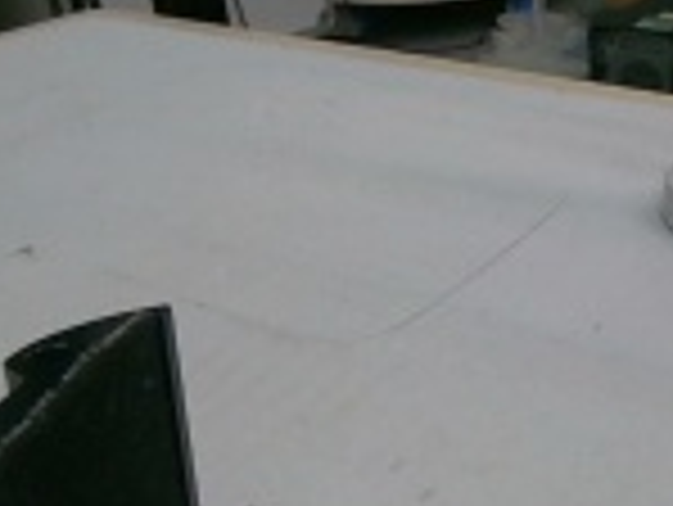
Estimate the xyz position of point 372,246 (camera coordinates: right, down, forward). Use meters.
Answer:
(0.015, -0.002, 0.375)

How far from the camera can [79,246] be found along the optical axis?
41.0 cm

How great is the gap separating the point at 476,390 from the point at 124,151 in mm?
271

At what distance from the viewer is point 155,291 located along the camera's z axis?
0.365 meters

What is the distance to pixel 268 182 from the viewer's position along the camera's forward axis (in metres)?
0.442

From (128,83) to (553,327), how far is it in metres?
0.366

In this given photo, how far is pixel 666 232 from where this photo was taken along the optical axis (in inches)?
13.73

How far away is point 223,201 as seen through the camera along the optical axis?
43.2 cm

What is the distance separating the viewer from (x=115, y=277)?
1.244ft

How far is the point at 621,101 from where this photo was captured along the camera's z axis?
0.479 metres

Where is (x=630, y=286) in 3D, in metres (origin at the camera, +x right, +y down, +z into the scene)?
(0.099, 0.011, 0.320)

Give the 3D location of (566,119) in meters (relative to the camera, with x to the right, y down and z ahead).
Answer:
(0.110, -0.064, 0.464)

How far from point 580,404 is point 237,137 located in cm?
27.3

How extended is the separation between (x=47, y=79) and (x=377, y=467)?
44.0 cm

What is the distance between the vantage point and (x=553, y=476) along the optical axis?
243mm

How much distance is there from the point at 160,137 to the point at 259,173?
0.078 meters

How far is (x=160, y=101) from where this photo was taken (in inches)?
22.23
